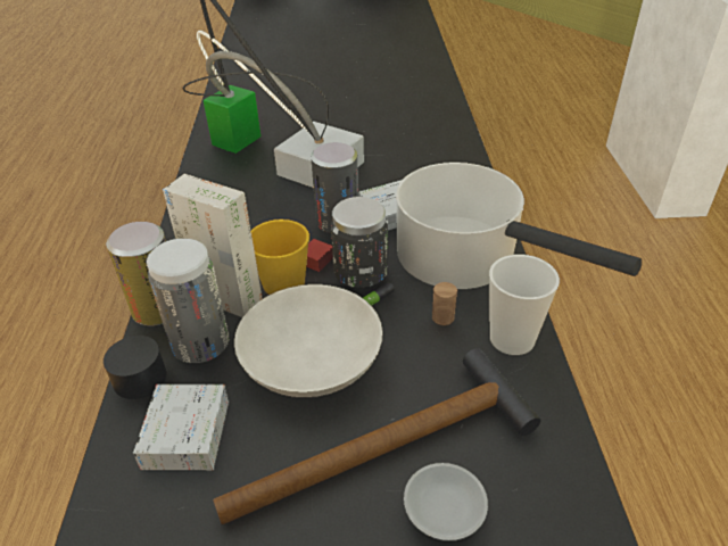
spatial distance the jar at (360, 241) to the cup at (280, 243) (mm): 126
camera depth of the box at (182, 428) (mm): 655
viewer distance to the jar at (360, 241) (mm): 801
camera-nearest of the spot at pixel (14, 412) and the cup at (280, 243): cup at (280, 243)
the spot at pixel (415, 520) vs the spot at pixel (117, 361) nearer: spot at pixel (415, 520)
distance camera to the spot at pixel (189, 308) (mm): 699
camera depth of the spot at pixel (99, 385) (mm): 1563
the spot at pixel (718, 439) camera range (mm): 1408
